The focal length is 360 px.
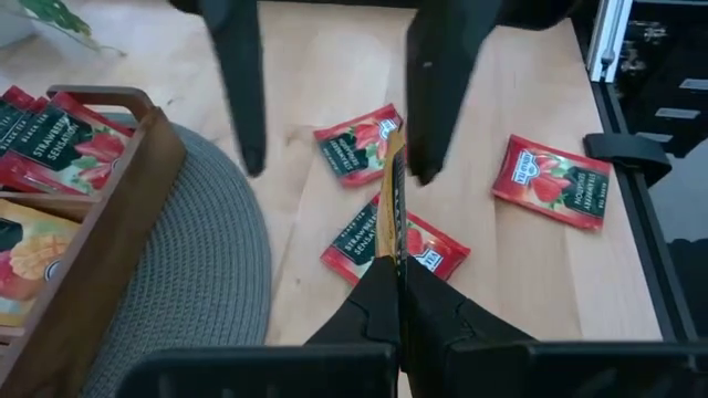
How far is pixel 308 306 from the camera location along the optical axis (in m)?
0.219

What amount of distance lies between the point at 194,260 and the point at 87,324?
66 millimetres

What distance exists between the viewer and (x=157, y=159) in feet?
0.846

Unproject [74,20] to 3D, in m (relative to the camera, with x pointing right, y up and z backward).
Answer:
(-0.287, 0.185, -0.360)

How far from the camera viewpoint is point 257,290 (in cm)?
22.5

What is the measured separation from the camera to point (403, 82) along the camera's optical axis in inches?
13.27

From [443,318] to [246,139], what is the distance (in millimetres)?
60

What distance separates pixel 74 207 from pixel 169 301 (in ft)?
0.265

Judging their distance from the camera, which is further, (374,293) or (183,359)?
(374,293)

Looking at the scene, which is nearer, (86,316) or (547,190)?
(86,316)

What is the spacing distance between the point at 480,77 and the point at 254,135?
0.999 feet

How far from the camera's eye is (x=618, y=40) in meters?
0.319

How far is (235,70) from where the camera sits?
87 millimetres

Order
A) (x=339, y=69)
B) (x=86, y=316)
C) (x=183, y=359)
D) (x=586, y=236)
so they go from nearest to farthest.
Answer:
(x=183, y=359) < (x=86, y=316) < (x=586, y=236) < (x=339, y=69)

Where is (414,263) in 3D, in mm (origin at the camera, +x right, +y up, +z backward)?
(16, -17, -98)

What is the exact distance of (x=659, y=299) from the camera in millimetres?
214

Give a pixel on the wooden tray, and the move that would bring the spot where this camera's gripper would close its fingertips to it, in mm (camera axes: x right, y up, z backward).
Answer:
[122, 211], offset (-160, 13, -117)

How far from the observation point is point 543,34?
37.4 centimetres
